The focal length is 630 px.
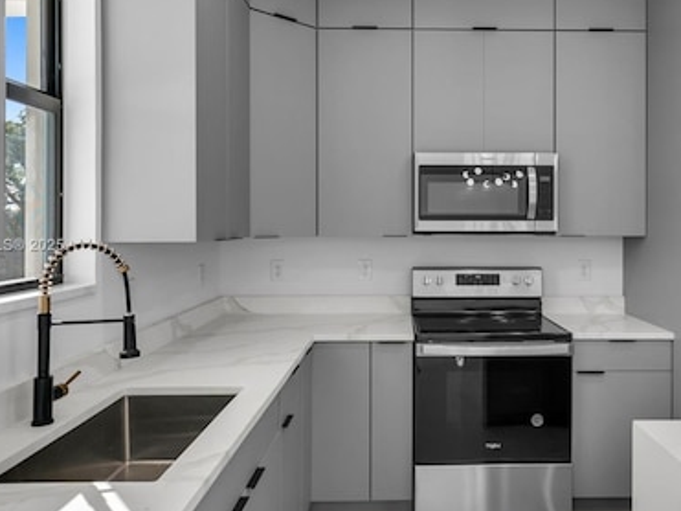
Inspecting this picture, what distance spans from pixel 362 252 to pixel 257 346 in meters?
1.08

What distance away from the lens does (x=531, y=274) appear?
10.5ft

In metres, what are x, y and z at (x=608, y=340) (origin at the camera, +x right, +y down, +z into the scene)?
(1.21, 0.39, 2.70)

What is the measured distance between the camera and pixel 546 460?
2693 millimetres

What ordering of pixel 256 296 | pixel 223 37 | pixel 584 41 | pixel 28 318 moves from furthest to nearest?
pixel 256 296
pixel 584 41
pixel 223 37
pixel 28 318

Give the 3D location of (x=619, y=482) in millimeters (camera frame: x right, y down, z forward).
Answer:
(1270, 1032, 2725)

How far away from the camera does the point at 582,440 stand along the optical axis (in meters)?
2.73

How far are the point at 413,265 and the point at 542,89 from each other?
1.13 metres

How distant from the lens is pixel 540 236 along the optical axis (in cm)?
320

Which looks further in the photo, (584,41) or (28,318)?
(584,41)

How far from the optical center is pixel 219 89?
2441 millimetres

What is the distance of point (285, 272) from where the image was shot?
136 inches

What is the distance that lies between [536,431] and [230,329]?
146 cm

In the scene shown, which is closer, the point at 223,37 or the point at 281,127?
the point at 223,37

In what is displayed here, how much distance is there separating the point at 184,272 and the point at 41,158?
92 cm

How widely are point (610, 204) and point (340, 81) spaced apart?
4.79 ft

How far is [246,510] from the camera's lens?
1.65 metres

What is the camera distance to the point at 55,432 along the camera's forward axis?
5.10 ft

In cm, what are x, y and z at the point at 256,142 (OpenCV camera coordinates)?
(-37, -51, 289)

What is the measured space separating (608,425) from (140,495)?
2.25 metres

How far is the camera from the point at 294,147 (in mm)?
3008

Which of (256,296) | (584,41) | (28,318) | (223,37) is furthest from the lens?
(256,296)

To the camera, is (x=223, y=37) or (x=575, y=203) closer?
(x=223, y=37)
